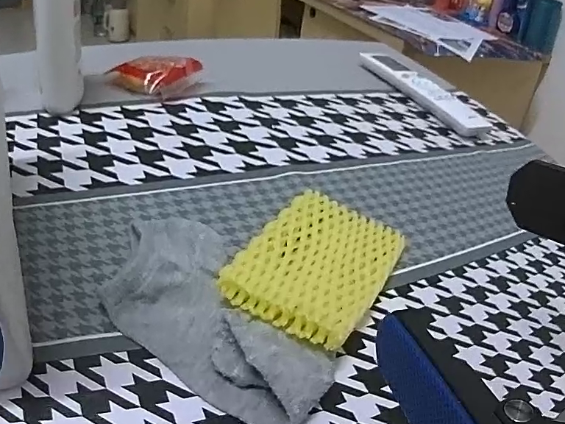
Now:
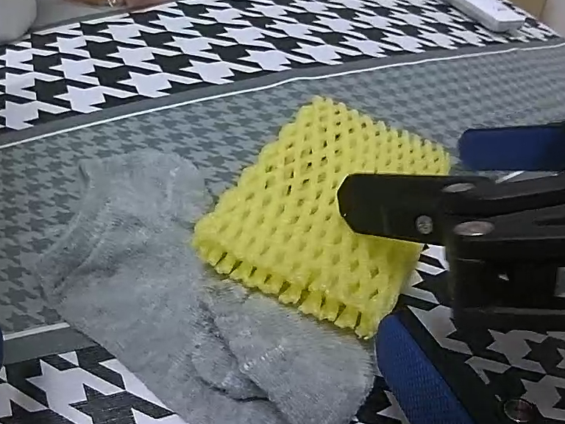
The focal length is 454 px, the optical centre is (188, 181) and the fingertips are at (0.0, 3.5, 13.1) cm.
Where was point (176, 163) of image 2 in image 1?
[203, 229]
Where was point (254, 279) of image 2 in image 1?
[257, 309]
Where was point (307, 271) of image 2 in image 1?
[294, 304]
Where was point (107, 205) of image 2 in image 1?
[154, 253]
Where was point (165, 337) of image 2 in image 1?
[192, 345]
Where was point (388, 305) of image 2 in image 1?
[348, 330]
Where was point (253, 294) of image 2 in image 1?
[255, 320]
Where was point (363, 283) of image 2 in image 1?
[331, 314]
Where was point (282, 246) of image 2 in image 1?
[277, 288]
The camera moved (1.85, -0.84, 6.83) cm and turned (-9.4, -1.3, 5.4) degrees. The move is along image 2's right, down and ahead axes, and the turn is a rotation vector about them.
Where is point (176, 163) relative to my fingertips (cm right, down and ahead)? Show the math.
In image 1: (203, 229)
Lens distortion: small
Corrected for the turn = (203, 229) rotated by (9.4, 1.3, -5.4) degrees = (214, 152)
Shift in x = 214 − 176 = 38 px
Pixels from centre = 214 − 188 = 26 px
Depth = (focal length × move right − pixels from centre × move ahead) / shift = (454 × 1.85 − 26 × 6.83) / 38 = (839.9 − 177.58) / 38 = 662.32 / 38 = 17.4 cm
Right of the camera = (x − centre x) × depth / focal length = (176 − 188) × 17.4 / 454 = -0.5 cm
Down from the camera = (y − centre y) × depth / focal length = (163 − 181) × 17.4 / 454 = -0.7 cm
Offset = (right, down, depth) − fingertips = (-0.5, -0.7, 17.4) − (0.0, 3.5, 13.1) = (-0.5, -4.2, 4.3) cm
Would the fingertips close on that exact spot? no
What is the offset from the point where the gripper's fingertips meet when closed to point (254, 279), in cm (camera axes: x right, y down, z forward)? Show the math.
In image 1: (257, 309)
Lens distortion: small
Corrected for the turn = (257, 309) rotated by (9.4, 1.3, -5.4) degrees = (273, 225)
Shift in y = 225 − 279 = -54 px
Pixels from centre = 225 − 181 = 44 px
Depth = (focal length × move down − pixels from centre × move ahead) / shift = (454 × (-0.84) − 44 × 6.83) / (-54) = (-381.36 − 300.52) / (-54) = -681.88 / (-54) = 12.6 cm
Right of the camera = (x − centre x) × depth / focal length = (254 − 188) × 12.6 / 454 = 1.8 cm
Down from the camera = (y − centre y) × depth / focal length = (279 − 181) × 12.6 / 454 = 2.7 cm
Offset = (right, down, depth) − fingertips = (1.8, 2.7, 12.6) − (0.0, 3.5, 13.1) = (1.8, -0.8, -0.5) cm
Would the fingertips close on that exact spot? yes
